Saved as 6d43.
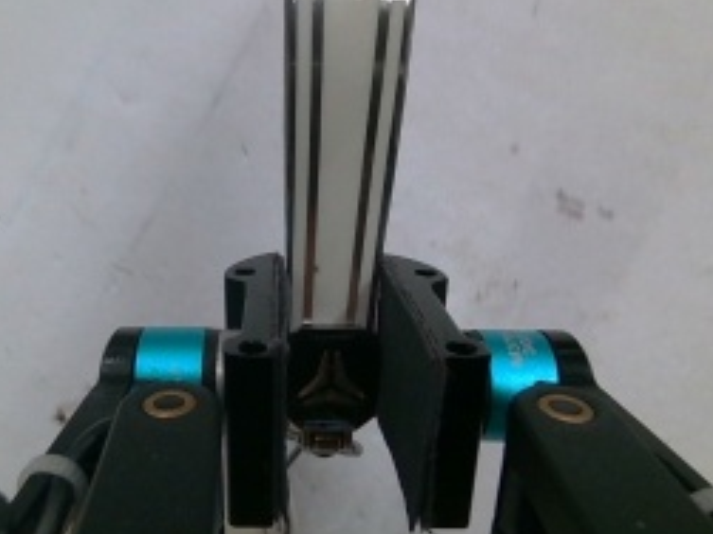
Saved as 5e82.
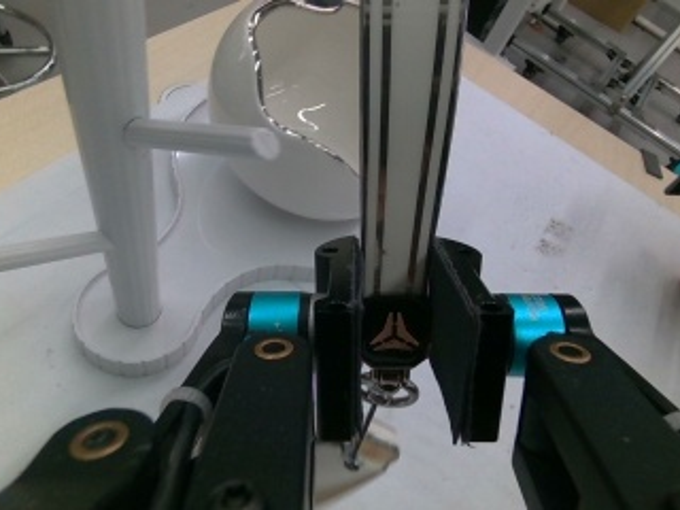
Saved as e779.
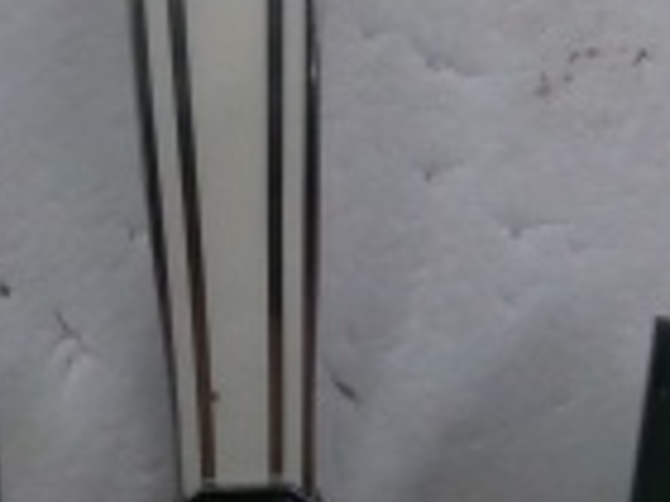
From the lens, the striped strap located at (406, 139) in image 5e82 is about 2.9 inches away.
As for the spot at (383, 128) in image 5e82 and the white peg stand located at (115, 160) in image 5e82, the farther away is the white peg stand located at (115, 160) in image 5e82.
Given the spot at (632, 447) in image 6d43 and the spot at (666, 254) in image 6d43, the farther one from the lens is the spot at (666, 254) in image 6d43.
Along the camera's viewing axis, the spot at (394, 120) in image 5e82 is 2.8 inches out.
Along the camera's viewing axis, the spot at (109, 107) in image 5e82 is 4.7 inches out.
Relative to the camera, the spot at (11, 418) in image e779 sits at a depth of 4.4 inches.
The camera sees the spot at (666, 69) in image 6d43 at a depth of 7.3 inches.
